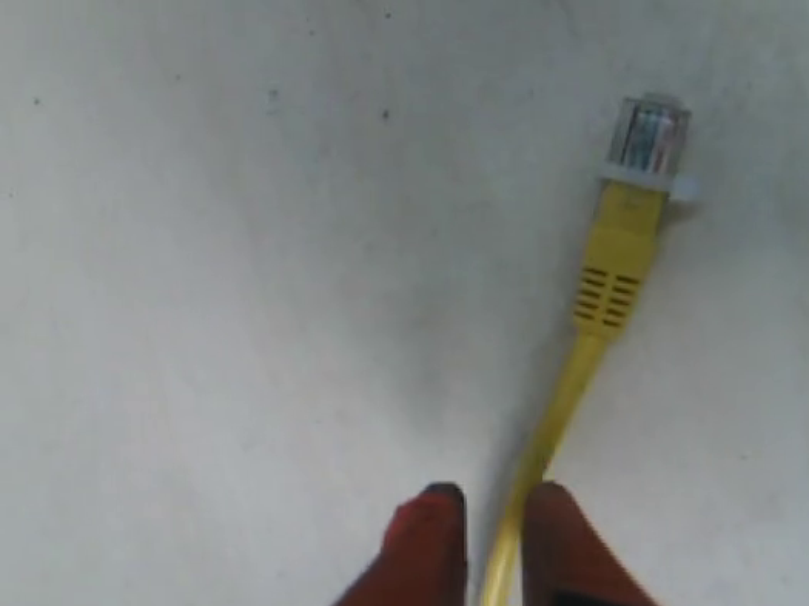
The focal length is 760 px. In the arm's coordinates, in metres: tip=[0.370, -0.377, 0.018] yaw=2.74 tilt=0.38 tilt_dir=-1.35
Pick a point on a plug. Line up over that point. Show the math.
Plug: pixel (651, 138)
Spot straight below the gripper: (521, 509)
Offset right in the image: about 0.021 m
Offset up in the image: about 0.065 m
Image right, in the arm's axes = (cos(yaw), sin(yaw)) = (cos(2.74), sin(2.74)) = (-0.920, 0.391)
Image up, in the arm's axes = (-sin(yaw), cos(yaw)) = (-0.391, -0.920)
Move = offset right * image right + offset up * image up = 0.021 * (-0.920, 0.391) + 0.065 * (-0.391, -0.920) = (-0.045, -0.052) m
New position = tip + move = (0.370, -0.377) + (-0.045, -0.052) = (0.325, -0.429) m
Distance to move = sqrt((-0.045)^2 + (-0.052)^2) = 0.069 m
Lined up before the move (within 0.02 m)? 0.069 >= 0.02, so no
